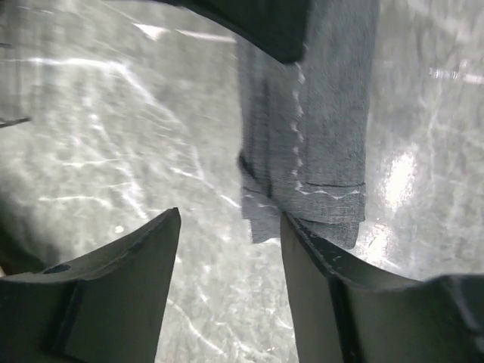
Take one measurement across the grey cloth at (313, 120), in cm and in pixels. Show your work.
True size ≈ 8.7 cm
Opposite edges: (243, 116), (366, 124)
Size in pixels = sqrt((366 - 243)^2 + (124 - 116)^2) = 123 px
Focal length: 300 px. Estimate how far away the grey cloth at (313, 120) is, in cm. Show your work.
Depth = focal length * true size / size in pixels = 300 * 8.7 / 123 = 21.2 cm
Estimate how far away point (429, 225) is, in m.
0.216
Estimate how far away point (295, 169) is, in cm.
20.9
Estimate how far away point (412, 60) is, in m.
0.195
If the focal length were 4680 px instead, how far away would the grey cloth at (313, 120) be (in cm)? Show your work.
Depth = focal length * true size / size in pixels = 4680 * 8.7 / 123 = 331.0 cm
